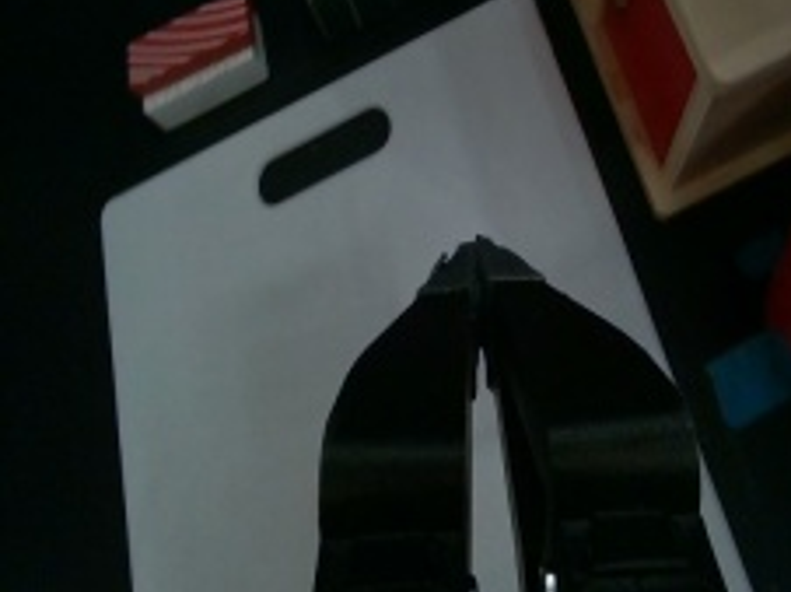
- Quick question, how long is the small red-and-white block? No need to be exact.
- 8 centimetres
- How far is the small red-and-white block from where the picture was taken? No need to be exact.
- 31 centimetres
